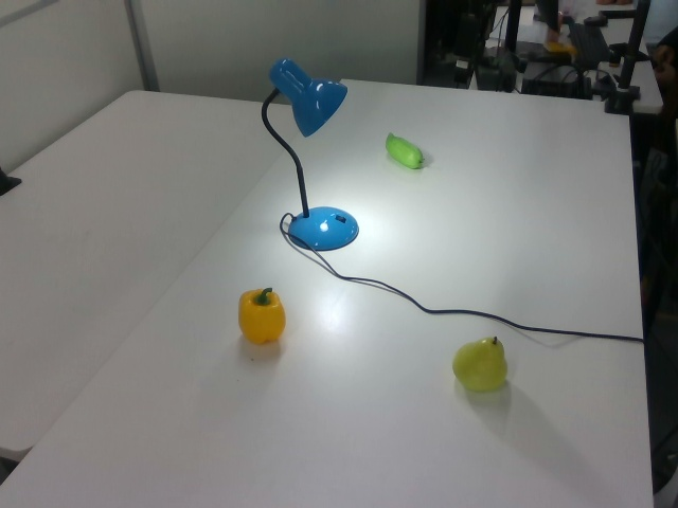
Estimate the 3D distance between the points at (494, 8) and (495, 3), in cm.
9.0
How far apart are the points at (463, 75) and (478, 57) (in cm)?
10.0
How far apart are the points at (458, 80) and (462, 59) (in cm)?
3.9
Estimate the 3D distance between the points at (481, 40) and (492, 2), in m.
0.054
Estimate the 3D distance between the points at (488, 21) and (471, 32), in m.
0.052
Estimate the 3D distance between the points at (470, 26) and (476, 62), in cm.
14.3
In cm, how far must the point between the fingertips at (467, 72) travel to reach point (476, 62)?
4.3
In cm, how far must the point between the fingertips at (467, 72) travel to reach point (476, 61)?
4.3
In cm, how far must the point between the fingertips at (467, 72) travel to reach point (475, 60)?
4.3
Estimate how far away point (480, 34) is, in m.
0.945
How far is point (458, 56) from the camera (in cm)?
93.5
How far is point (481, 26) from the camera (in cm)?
94.2
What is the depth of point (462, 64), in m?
0.956
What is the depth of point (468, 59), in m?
0.931
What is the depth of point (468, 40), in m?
0.919
